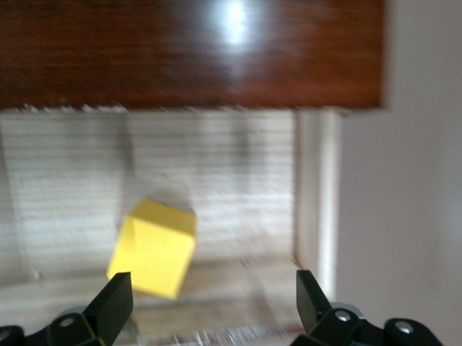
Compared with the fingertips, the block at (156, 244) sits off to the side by 4.2 centimeters to the left.
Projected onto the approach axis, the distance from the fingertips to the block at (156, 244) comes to 3.2 centimeters.
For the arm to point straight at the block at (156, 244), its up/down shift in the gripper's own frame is 0.7 centimeters up.
